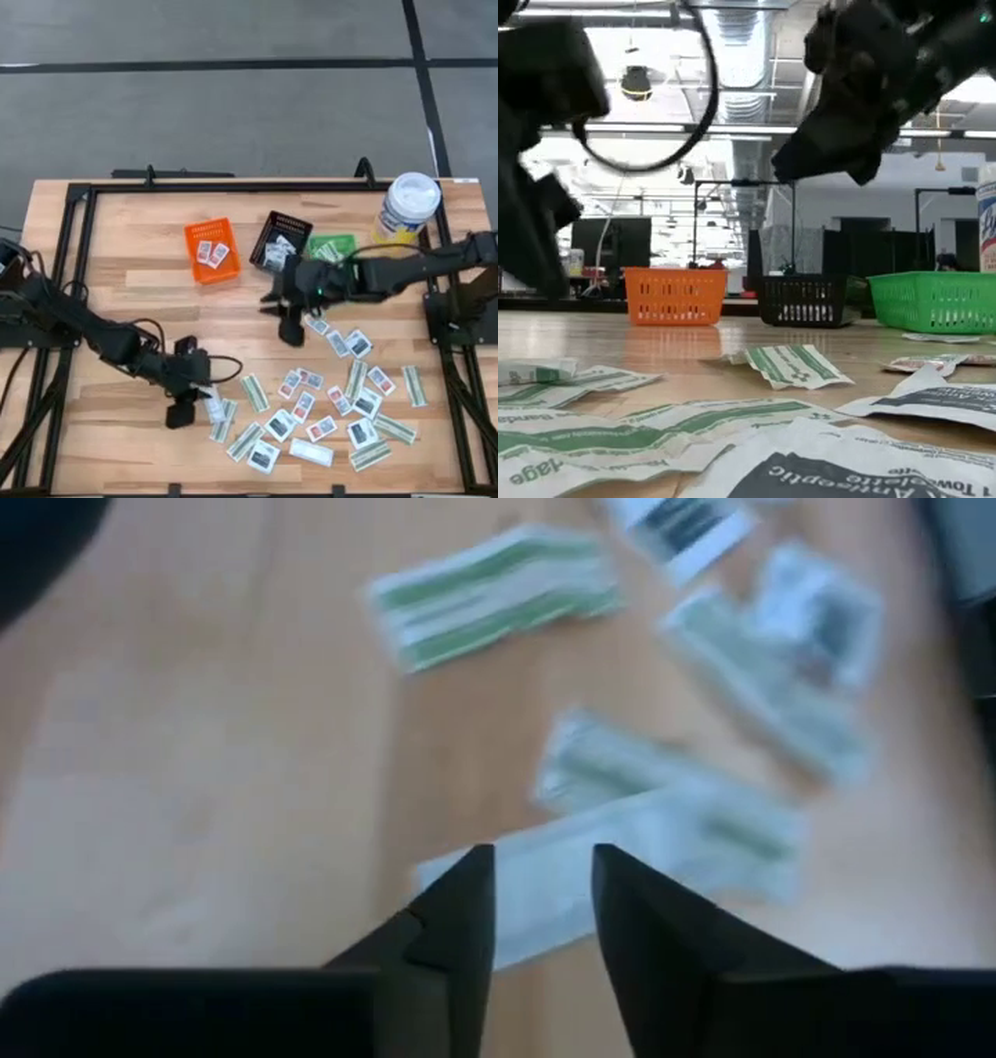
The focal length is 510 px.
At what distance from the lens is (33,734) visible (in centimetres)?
12.4

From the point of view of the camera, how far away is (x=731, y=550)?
0.202 metres

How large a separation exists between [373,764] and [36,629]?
0.307 ft

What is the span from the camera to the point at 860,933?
0.164 m

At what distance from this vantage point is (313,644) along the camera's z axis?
0.149 metres

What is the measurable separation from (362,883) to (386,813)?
0.020 m

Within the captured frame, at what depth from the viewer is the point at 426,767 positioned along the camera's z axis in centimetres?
14.6

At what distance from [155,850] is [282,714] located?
47 millimetres

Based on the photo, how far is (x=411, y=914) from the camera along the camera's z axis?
0.238 feet

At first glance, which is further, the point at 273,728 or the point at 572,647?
the point at 572,647

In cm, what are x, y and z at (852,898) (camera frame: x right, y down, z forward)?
(11.7, 3.9, 16.7)

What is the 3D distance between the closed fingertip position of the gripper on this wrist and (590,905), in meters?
0.042

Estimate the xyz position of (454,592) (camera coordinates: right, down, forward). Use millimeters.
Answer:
(-15, -63, 165)

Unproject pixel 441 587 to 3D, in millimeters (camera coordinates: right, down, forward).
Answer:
(-20, -64, 164)

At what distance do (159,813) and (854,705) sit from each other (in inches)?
9.27

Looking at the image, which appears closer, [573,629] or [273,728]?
[273,728]

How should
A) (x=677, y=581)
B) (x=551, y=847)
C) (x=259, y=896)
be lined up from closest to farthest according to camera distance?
(x=259, y=896)
(x=551, y=847)
(x=677, y=581)

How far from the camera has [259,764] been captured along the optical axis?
0.443 ft

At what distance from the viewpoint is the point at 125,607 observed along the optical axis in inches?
5.45

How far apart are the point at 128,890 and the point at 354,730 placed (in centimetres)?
6.7

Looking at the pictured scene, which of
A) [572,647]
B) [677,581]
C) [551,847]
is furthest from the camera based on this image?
[677,581]

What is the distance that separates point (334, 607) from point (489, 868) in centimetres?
10.5

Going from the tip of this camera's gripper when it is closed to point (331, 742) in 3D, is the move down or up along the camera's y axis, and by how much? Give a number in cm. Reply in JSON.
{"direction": "up", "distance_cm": 3.0}

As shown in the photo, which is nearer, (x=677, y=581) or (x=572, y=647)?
(x=572, y=647)

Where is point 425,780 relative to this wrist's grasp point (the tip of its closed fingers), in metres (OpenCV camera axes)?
(-0.032, -0.020, 0.035)

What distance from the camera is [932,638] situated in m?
0.216

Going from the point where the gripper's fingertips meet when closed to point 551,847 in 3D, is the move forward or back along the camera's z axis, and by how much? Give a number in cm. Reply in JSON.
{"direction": "forward", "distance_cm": 3.8}
